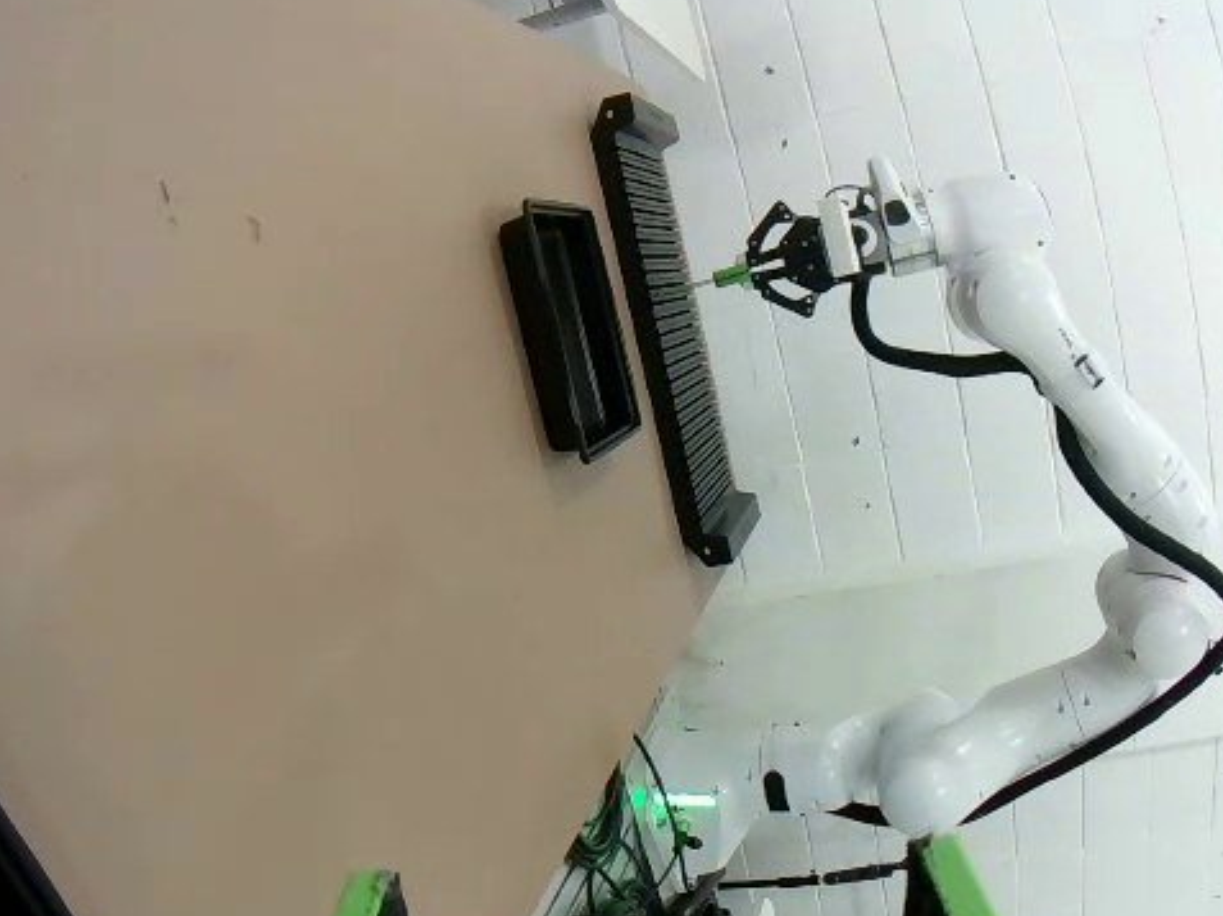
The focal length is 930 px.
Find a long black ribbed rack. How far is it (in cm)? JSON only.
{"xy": [632, 132], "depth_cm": 83.4}
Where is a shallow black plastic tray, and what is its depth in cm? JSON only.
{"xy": [580, 414], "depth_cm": 68.5}
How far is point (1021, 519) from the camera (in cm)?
200.3
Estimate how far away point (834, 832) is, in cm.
231.1
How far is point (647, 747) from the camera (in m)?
1.13
